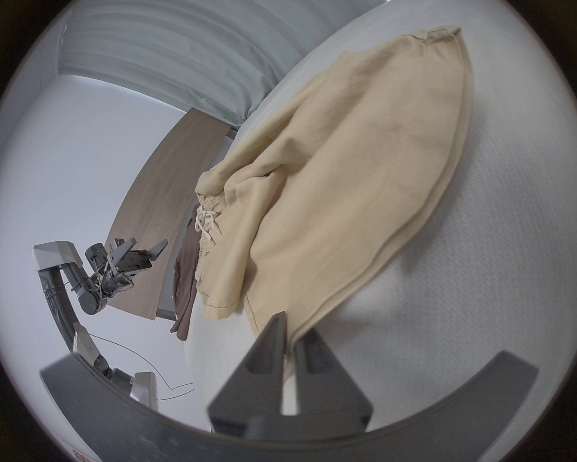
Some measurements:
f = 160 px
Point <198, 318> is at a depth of 27.0 centimeters.
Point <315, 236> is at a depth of 9.8 centimeters.
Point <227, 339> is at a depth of 15.0 centimeters.
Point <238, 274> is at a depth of 13.7 centimeters.
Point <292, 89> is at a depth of 33.0 centimeters.
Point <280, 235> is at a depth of 11.1 centimeters.
